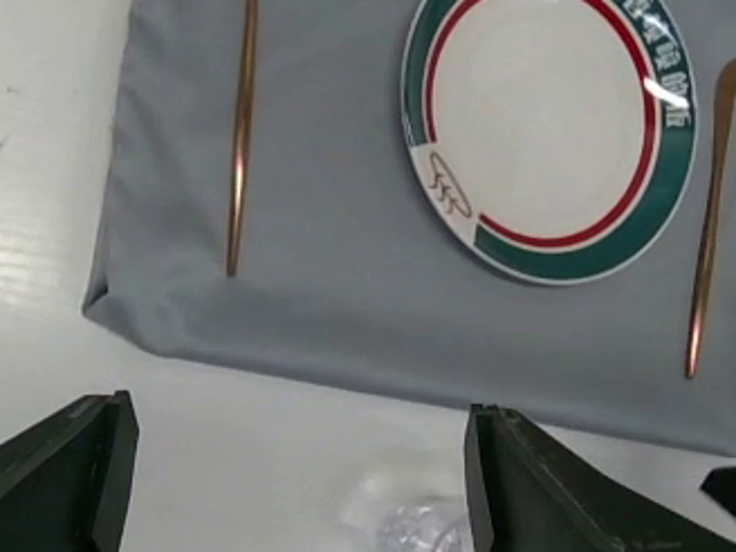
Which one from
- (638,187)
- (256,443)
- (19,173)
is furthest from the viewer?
(638,187)

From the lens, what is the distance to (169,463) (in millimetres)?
426

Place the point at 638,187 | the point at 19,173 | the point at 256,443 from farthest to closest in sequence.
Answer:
the point at 638,187 > the point at 256,443 > the point at 19,173

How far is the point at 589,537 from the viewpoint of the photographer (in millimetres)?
88

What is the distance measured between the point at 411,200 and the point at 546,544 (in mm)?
386

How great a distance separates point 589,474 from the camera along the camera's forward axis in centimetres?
11.0

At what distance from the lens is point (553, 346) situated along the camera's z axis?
51.9 cm

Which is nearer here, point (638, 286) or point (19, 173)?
point (19, 173)

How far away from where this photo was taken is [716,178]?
0.580 meters

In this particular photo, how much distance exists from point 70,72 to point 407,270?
197 mm

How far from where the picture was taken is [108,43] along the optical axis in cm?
42.2

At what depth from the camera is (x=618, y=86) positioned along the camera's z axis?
54.3 centimetres

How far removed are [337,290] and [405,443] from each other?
0.304 ft

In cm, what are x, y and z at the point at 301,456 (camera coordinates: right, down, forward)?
(-3.5, 9.4, 45.5)

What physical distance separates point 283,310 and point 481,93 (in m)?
0.168

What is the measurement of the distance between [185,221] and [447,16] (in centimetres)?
18.6

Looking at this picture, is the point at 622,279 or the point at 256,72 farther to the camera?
the point at 622,279

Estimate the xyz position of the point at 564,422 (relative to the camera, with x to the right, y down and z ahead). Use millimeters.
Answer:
(115, 87, 519)

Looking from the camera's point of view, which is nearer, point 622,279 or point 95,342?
point 95,342

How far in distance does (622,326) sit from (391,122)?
19.2cm

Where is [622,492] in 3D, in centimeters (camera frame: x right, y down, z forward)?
(3.0, 2.6, 10.4)

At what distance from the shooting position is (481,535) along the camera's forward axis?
0.145 meters

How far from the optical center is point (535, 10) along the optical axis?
51.9 cm
